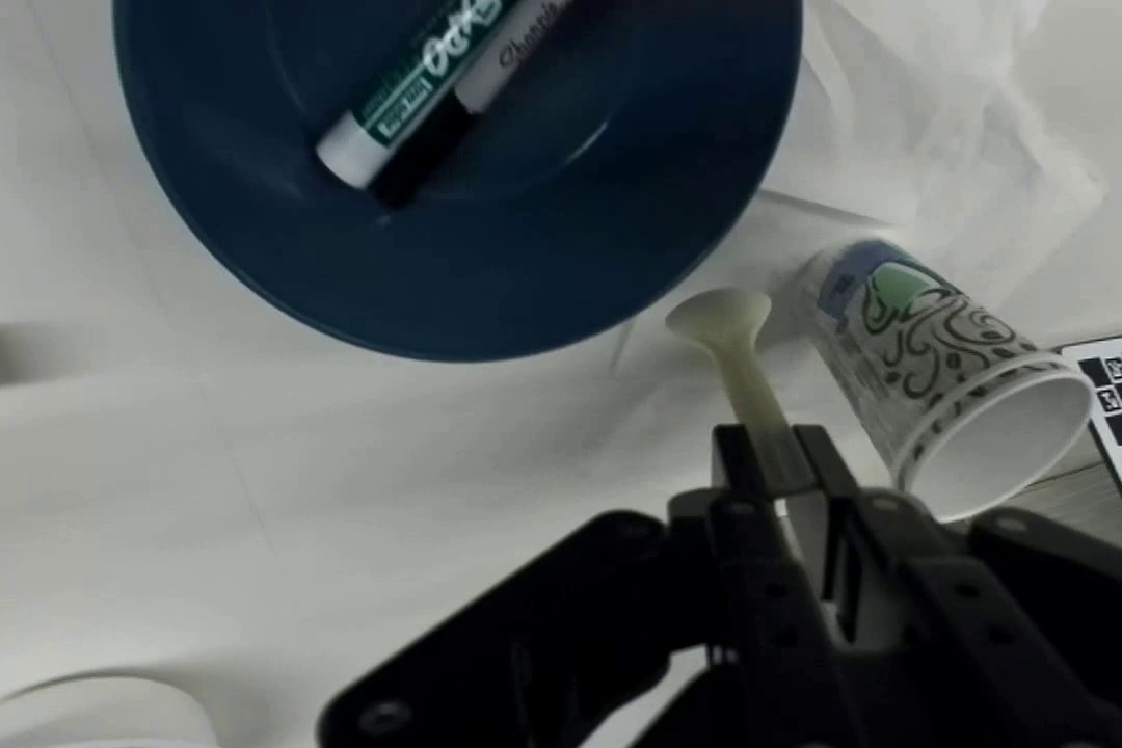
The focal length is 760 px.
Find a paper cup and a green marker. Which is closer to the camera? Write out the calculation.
Paper cup: at (970, 403), depth ≈ 28.9 cm
Green marker: at (370, 131), depth ≈ 24.5 cm
Comparison: 24.5 < 28.9
Closer to the camera: green marker
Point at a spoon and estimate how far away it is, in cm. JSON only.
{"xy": [717, 320], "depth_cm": 19.7}
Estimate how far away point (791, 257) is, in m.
0.373
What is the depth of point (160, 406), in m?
0.312
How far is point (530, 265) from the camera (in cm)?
28.5
